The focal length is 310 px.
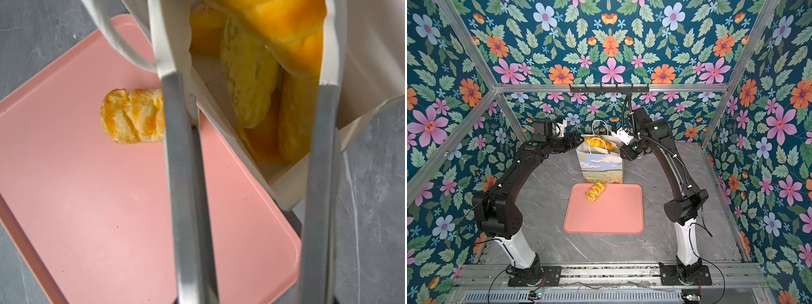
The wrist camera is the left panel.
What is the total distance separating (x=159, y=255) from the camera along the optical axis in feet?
1.297

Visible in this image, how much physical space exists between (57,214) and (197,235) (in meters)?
0.384

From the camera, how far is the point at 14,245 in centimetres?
42.7

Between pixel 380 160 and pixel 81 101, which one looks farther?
pixel 81 101

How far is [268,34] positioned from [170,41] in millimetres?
38

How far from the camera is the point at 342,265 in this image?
0.364 meters

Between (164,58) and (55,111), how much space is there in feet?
1.219

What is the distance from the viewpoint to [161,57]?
9.9 cm

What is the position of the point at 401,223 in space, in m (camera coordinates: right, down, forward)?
(0.248, 0.083, 0.356)

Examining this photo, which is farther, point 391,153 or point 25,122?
point 25,122

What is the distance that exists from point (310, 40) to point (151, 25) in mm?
57

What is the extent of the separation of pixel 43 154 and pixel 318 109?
40.8 cm

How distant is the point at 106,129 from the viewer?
0.372 meters

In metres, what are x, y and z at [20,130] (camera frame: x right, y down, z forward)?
(-0.223, -0.027, 0.433)

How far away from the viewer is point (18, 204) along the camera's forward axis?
16.81 inches

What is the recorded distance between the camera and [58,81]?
0.429m

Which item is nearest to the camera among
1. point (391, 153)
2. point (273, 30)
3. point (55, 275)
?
point (273, 30)

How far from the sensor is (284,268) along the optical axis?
0.371m

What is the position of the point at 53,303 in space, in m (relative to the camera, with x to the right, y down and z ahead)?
(-0.164, 0.160, 0.399)

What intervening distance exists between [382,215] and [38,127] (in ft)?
1.458

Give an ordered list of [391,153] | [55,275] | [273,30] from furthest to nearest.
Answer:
[55,275], [391,153], [273,30]

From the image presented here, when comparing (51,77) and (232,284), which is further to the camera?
(51,77)

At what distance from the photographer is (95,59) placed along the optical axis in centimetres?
42.3
